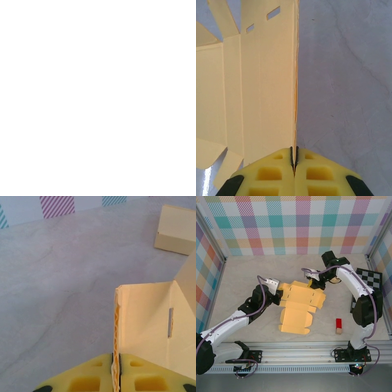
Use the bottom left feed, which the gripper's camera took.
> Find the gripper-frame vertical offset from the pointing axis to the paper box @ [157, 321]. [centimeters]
0.7 cm up
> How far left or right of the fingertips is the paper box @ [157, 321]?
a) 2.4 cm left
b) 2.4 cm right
b
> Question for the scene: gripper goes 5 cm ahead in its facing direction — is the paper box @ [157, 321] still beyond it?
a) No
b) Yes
a
